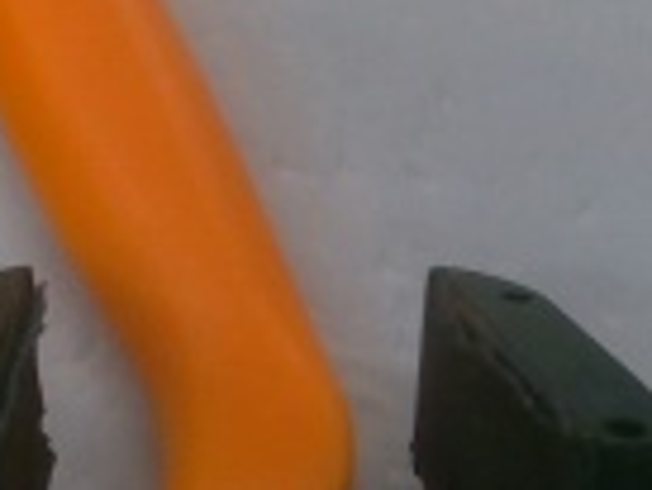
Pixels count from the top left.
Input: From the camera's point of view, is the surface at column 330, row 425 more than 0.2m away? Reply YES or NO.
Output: NO
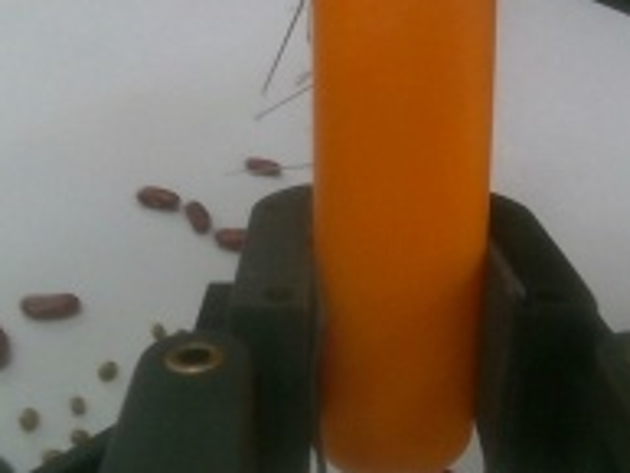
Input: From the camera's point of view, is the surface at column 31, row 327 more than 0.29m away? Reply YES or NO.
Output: NO
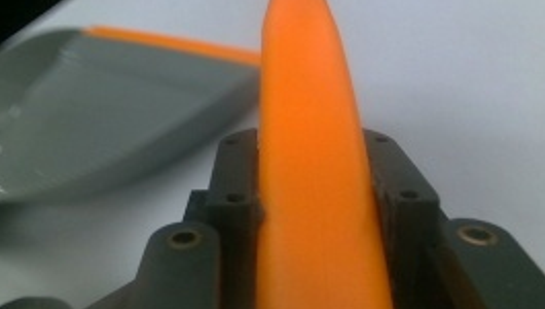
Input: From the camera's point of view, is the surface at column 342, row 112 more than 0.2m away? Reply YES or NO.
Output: NO
